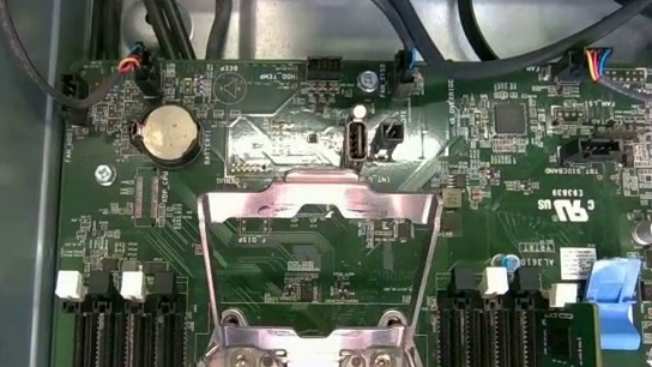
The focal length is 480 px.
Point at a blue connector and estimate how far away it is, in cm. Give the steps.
Position in the image: (613, 282)
Endpoints: (612, 259), (612, 349)
Size in the image = 349 - 259 = 90 px
True size ≈ 3.0 cm
Distance from the camera = focal length × true size / size in the image = 480 × 3.0 / 90 = 16.0 cm
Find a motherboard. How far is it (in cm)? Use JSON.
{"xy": [541, 322], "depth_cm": 15.7}
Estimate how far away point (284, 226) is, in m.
0.168
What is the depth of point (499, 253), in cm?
16.7
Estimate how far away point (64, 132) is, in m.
0.172
